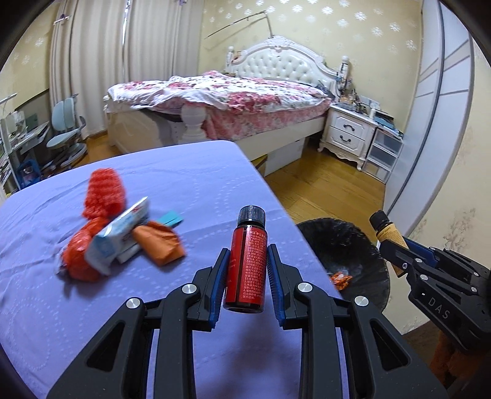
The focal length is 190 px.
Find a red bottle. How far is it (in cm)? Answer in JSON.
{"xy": [246, 263], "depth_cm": 10.1}
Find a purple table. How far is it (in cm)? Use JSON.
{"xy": [190, 184], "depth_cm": 27.5}
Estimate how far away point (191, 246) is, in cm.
19.3
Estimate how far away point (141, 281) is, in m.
0.15
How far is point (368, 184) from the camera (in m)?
1.54
